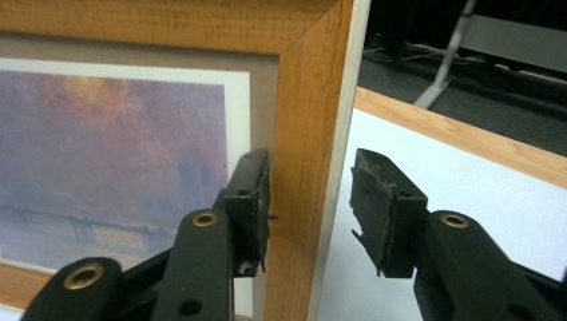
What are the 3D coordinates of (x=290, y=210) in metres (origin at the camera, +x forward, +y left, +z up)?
(0.108, -0.003, -0.019)

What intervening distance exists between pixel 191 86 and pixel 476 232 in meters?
0.106

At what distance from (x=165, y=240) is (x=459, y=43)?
5.448 feet

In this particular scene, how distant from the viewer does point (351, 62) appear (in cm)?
9.4

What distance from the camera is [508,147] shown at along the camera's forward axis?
343 millimetres

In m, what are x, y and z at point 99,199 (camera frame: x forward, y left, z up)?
(0.145, 0.092, -0.020)

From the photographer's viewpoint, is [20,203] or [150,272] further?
[20,203]

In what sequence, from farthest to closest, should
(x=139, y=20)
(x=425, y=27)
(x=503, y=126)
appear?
(x=425, y=27)
(x=503, y=126)
(x=139, y=20)

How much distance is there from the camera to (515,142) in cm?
35.1

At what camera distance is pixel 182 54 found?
0.366ft

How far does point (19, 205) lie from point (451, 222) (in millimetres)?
211

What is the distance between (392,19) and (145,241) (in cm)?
183.5

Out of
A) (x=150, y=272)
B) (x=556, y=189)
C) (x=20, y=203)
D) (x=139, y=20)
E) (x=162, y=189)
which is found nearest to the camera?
(x=150, y=272)

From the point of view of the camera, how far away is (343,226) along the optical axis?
24.2 cm

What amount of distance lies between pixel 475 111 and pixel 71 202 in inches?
67.75

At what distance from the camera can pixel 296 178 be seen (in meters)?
0.104

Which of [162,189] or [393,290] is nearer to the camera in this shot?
[162,189]

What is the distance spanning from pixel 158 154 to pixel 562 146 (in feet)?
5.631

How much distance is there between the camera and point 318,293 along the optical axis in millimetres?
121

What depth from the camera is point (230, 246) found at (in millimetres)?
63

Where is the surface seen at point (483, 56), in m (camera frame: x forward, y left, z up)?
(1.725, -1.199, 0.618)

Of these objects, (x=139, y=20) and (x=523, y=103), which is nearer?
(x=139, y=20)

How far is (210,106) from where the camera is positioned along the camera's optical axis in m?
0.118
